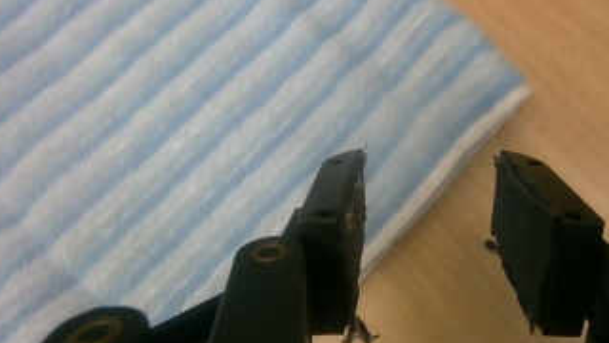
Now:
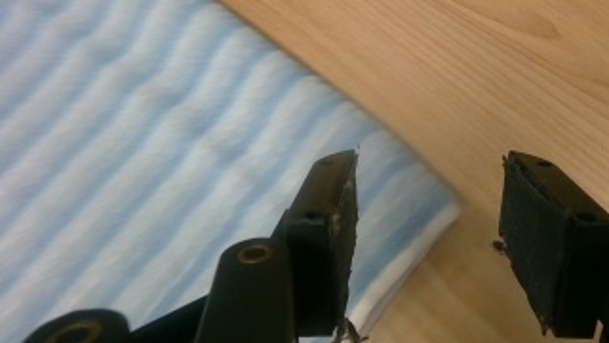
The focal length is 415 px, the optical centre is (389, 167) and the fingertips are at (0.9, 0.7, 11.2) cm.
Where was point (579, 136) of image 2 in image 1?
out of view
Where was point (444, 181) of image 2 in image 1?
[520, 63]
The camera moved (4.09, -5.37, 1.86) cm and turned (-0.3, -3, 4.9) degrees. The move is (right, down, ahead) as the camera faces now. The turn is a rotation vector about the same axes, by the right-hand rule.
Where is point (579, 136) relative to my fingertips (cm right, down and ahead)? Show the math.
In image 1: out of view, so can't triangulate
Depth ≈ 17.0 cm
Right of the camera = (x - centre x) × depth / focal length = (579 - 389) × 17.0 / 415 = 7.8 cm
Down from the camera = (y - centre y) × depth / focal length = (136 - 167) × 17.0 / 415 = -1.3 cm
Offset = (right, down, depth) - fingertips = (7.8, -1.3, 17.0) - (0.9, 0.7, 11.2) = (6.9, -2.0, 5.8) cm
Would closing now pinch that exact spot? no
